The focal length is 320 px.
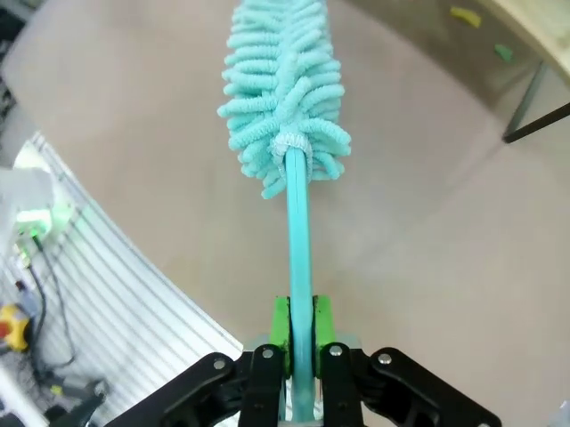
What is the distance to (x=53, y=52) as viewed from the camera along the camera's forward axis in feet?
1.29

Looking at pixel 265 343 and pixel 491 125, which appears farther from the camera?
pixel 491 125

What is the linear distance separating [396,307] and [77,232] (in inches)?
22.18

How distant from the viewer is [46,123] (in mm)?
391

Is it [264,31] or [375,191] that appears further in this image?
[375,191]

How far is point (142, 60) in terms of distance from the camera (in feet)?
1.23

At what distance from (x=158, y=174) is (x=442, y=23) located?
0.42 metres

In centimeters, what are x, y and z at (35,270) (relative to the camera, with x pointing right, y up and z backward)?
(-50.4, -10.2, -50.8)

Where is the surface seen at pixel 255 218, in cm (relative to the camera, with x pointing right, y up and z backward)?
(-3.2, 0.2, -35.7)

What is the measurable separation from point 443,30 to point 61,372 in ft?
3.05

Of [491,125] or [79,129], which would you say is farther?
[79,129]

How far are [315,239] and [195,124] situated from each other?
0.645ft

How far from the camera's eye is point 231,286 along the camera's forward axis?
0.36 m

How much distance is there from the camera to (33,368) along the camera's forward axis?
0.52m

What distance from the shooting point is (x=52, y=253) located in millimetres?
528

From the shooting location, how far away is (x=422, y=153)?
338 millimetres

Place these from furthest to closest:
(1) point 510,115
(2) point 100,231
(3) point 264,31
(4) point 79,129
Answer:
(2) point 100,231, (4) point 79,129, (1) point 510,115, (3) point 264,31

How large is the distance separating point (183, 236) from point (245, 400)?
30.4 cm

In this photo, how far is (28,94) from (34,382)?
0.62 meters

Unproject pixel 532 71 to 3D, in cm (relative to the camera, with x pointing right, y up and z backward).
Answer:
(34.6, 20.8, -31.7)

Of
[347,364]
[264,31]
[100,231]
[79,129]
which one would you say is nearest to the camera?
[347,364]

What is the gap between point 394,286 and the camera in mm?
341

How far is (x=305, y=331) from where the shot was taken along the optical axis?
0.12 metres
